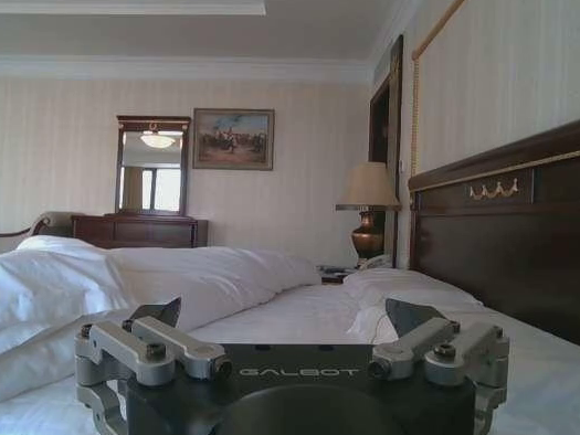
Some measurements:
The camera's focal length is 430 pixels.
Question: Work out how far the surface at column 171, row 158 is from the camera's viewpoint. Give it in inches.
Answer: 158.9 inches

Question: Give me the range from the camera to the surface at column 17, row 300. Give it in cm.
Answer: 78.4 centimeters

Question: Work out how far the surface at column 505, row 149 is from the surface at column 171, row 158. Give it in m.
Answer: 3.237 meters

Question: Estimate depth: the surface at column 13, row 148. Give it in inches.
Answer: 159.6 inches

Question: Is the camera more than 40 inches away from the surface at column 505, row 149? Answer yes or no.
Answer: yes

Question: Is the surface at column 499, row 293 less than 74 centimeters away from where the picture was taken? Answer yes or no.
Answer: no

